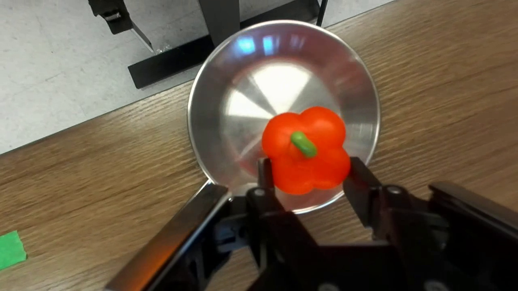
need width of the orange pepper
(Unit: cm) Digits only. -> 3.9
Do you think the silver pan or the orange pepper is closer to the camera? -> orange pepper
